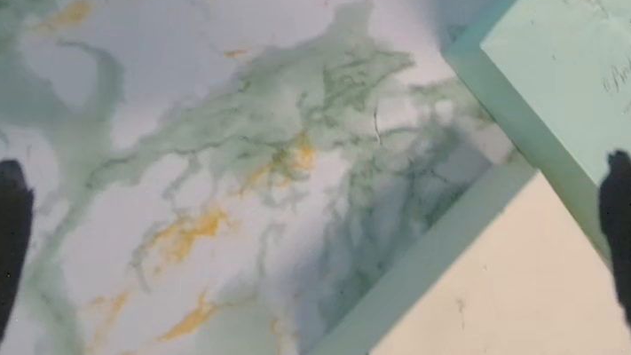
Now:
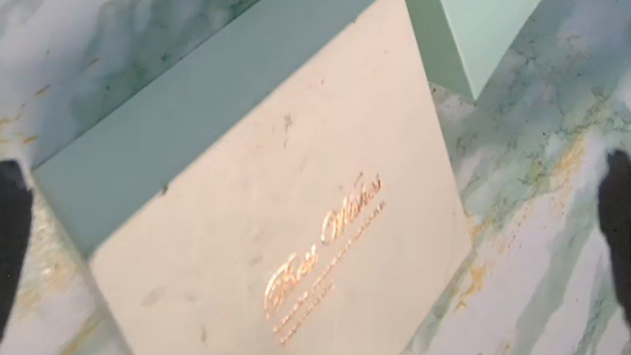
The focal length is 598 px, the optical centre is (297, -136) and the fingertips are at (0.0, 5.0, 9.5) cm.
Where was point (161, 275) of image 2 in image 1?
out of view
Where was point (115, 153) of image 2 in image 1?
[342, 339]
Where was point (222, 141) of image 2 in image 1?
[404, 320]
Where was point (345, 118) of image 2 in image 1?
[518, 304]
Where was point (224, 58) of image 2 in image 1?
[415, 259]
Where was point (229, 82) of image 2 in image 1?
[416, 277]
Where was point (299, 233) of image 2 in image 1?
out of view
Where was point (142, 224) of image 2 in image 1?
out of view
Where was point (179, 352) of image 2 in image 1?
out of view
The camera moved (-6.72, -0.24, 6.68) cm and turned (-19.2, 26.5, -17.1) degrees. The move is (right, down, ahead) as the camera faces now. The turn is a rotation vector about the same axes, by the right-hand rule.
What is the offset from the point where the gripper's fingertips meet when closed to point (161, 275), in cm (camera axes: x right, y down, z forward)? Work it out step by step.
In image 1: out of view, so can't triangulate
Depth by eye ≈ 12.0 cm
Right of the camera ≈ -2.8 cm
Down from the camera ≈ 7.8 cm
Offset = (right, down, depth) − fingertips = (-2.8, 7.8, 12.0) − (0.0, 5.0, 9.5) = (-2.8, 2.8, 2.5) cm
Between the fingers? no
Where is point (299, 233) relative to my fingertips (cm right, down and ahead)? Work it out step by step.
In image 1: out of view, so can't triangulate
Depth by eye ≈ 14.4 cm
Right of the camera ≈ 0.0 cm
Down from the camera ≈ 8.4 cm
Offset = (right, down, depth) − fingertips = (0.0, 8.4, 14.4) − (0.0, 5.0, 9.5) = (0.0, 3.4, 4.9) cm
Between the fingers? no
